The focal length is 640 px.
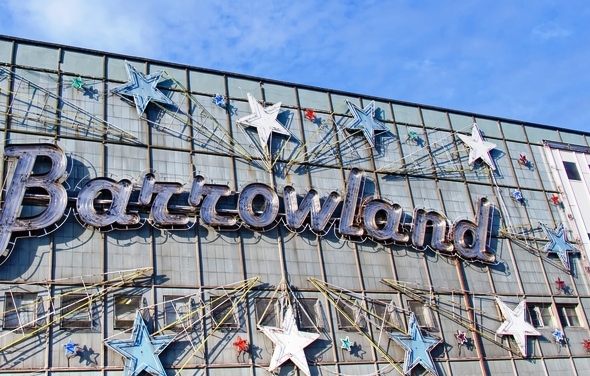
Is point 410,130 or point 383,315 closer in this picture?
point 383,315

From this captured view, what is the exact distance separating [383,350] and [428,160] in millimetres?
10705

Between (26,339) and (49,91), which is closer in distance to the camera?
(26,339)

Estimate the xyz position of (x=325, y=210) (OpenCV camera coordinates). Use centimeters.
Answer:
(128, 96, 2834)

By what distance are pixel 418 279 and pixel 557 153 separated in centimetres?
1438

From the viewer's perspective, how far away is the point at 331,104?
1268 inches

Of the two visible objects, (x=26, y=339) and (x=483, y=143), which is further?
(x=483, y=143)

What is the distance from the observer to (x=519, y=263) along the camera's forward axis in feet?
111

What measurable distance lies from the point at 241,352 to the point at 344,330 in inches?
187

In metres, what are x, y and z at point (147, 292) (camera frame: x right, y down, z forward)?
(-5.48, 3.89, 23.70)

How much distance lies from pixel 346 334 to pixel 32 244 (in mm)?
12973

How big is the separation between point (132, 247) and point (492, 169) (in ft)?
67.5

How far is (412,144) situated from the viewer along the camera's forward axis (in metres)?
33.7

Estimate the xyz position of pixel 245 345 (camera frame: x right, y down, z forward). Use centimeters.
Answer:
(-190, 592, 2458)

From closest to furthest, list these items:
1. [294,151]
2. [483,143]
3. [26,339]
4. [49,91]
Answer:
[26,339] < [49,91] < [294,151] < [483,143]

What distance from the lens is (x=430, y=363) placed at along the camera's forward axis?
92.4 feet

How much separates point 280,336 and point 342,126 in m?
11.3

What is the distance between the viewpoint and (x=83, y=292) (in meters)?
22.4

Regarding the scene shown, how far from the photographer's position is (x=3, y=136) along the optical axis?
76.4ft

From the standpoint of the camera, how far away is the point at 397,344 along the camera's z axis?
91.5 ft

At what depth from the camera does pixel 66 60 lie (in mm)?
25836

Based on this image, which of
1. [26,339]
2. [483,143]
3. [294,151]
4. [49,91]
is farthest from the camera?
[483,143]

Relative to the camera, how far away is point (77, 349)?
2163cm
